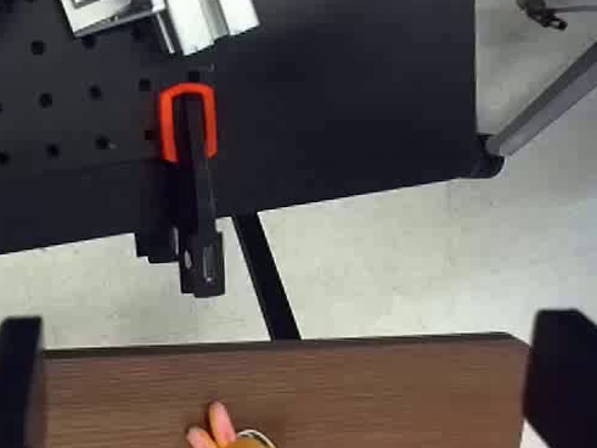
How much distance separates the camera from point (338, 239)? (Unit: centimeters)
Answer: approximately 134.6 cm
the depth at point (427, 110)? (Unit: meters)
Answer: approximately 0.524 m
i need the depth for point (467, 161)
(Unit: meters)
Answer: approximately 0.541 m
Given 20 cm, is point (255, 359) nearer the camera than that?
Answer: no
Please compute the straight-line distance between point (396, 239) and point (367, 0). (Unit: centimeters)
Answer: approximately 90.2 cm
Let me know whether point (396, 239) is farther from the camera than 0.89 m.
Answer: yes
